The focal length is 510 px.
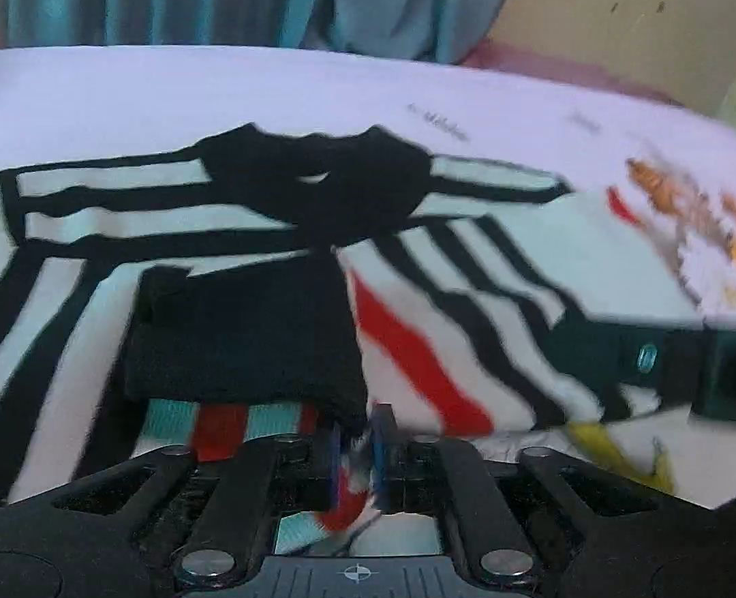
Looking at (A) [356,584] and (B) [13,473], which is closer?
(A) [356,584]

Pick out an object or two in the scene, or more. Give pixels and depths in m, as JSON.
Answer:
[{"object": "small white shirt", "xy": [52, 231], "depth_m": 0.209}]

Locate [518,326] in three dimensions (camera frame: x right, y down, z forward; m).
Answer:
(0.070, 0.013, 0.232)

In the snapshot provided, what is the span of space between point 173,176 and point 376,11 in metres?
1.24

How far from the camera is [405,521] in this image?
0.16 m

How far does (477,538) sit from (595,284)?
24.8 centimetres

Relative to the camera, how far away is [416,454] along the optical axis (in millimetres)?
105

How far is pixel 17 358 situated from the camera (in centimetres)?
15.7

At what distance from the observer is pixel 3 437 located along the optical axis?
0.14m

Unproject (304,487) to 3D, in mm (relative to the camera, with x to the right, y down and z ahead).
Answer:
(-12, 37, 95)

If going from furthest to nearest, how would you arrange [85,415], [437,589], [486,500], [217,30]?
[217,30] > [85,415] > [486,500] > [437,589]

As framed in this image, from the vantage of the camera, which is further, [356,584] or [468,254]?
[468,254]

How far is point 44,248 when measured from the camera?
201 mm

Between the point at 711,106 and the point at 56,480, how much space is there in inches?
113.01

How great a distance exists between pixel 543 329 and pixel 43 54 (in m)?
0.45

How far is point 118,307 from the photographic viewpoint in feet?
0.61

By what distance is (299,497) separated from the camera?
9.6 centimetres

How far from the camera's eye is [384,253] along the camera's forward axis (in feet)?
0.84
